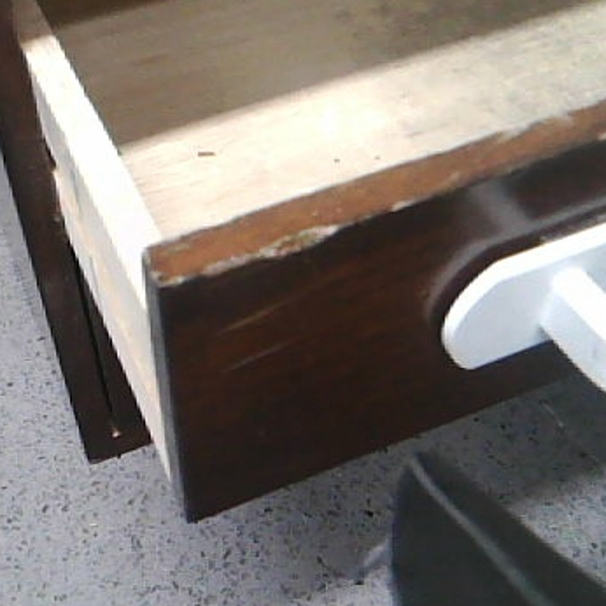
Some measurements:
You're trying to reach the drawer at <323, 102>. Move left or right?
right

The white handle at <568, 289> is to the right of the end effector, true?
yes

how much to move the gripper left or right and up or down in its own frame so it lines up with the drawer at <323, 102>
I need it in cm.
4.7 centimeters to the right, then 2.2 centimeters up

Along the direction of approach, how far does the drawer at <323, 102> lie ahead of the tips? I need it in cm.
~18.7 centimeters

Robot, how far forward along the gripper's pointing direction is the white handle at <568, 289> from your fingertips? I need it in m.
~0.050 meters

